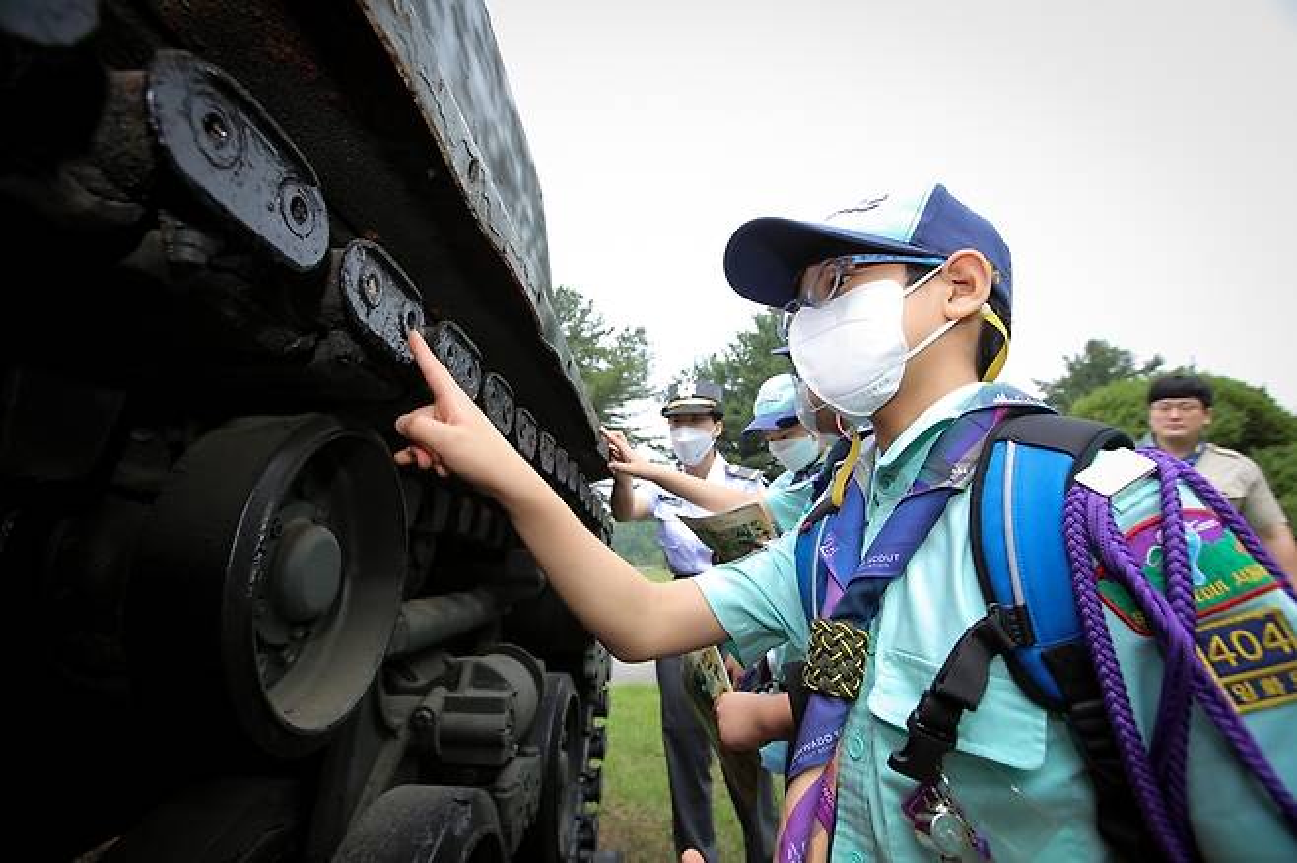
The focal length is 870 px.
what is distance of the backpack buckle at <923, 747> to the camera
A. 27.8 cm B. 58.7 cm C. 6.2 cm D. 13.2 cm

B.

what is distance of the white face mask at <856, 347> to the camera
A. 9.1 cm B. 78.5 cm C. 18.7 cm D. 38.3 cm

B.

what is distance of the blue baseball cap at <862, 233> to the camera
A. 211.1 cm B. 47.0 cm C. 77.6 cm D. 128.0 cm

C.

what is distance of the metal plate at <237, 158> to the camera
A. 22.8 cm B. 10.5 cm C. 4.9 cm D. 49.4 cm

D.

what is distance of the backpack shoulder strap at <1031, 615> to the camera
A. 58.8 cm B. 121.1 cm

A.

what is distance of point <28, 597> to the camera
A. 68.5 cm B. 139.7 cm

A.

